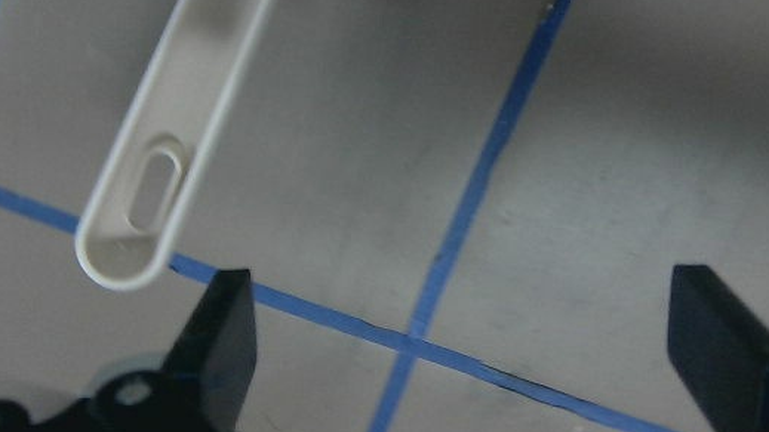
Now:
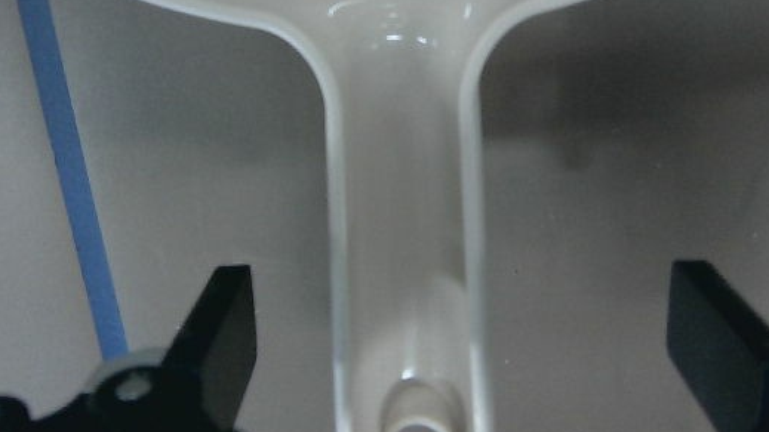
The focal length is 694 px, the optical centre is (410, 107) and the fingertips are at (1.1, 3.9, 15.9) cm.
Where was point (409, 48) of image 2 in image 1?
out of view
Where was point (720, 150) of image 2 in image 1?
[413, 122]
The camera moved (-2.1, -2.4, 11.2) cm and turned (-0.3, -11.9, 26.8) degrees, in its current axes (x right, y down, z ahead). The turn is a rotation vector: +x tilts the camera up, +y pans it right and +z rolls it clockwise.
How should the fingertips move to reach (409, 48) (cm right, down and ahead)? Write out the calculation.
Same point in image 1: out of view, so can't triangulate
Depth ≈ 17.0 cm
Right of the camera = (x - centre x) × depth / focal length = (409 - 410) × 17.0 / 694 = 0.0 cm
Down from the camera = (y - centre y) × depth / focal length = (48 - 107) × 17.0 / 694 = -1.4 cm
From the fingertips = (right, down, depth) - fingertips = (0.0, -1.4, 17.0) - (1.1, 3.9, 15.9) = (-1.1, -5.3, 1.1) cm
Between the fingers? no
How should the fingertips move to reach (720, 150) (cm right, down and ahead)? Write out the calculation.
Same point in image 1: (413, 122)
Lens distortion: small
Corrected for the turn = (413, 122) rotated by (0.3, 11.9, -26.8) degrees = (560, 82)
Parallax in x = 560 - 720 = -160 px
Pixels from centre = 560 - 410 = 150 px
Depth = (focal length × move right - pixels from centre × move ahead) / parallax = (694 × (-2.1) - 150 × 11.2) / (-160) = (-1457.4 - 1680) / (-160) = -3137.4 / (-160) = 19.6 cm
Right of the camera = (x - centre x) × depth / focal length = (720 - 410) × 19.6 / 694 = 8.8 cm
Down from the camera = (y - centre y) × depth / focal length = (150 - 107) × 19.6 / 694 = 1.2 cm
From the fingertips = (right, down, depth) - fingertips = (8.8, 1.2, 19.6) - (1.1, 3.9, 15.9) = (7.7, -2.7, 3.7) cm
Between the fingers? no
